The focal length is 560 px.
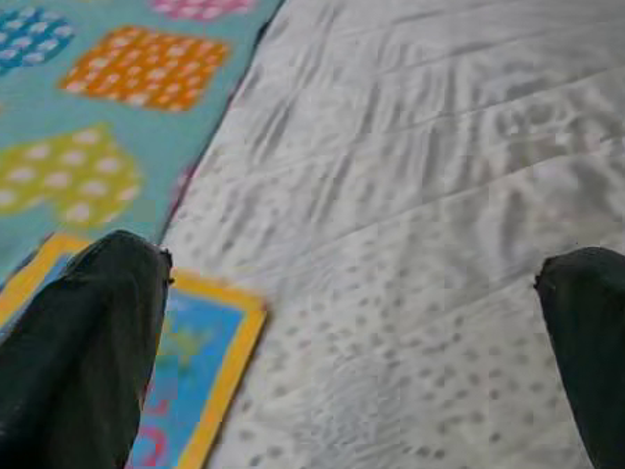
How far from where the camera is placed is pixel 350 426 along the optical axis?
1.085 ft

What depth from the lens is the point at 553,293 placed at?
0.325ft

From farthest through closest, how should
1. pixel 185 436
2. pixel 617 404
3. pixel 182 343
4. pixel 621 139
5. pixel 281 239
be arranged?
pixel 621 139 > pixel 281 239 > pixel 182 343 > pixel 185 436 > pixel 617 404

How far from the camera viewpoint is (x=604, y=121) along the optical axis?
1.930 feet

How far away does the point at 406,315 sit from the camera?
0.390 meters

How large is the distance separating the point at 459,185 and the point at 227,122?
21.7 cm

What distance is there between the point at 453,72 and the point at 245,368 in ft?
1.404

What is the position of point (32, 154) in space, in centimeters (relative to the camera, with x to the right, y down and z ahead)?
(-23.1, -6.6, 46.7)

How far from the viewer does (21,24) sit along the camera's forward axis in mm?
609

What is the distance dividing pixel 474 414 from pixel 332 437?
89mm

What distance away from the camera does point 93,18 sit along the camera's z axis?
0.631 meters

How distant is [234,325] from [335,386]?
7.6 cm

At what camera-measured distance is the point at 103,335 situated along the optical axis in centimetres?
7.0

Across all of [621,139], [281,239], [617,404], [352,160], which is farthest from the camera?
[621,139]

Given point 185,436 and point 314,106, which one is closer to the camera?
point 185,436

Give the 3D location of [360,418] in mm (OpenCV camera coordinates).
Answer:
(28, 109, 335)

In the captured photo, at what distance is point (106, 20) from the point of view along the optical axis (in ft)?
2.072

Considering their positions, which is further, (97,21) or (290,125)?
(97,21)

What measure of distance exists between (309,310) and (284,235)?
7.1cm

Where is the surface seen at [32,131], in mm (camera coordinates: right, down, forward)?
(-241, -89, 487)

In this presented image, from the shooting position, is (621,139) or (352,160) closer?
(352,160)

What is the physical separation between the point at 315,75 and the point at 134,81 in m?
0.184

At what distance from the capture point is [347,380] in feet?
1.156
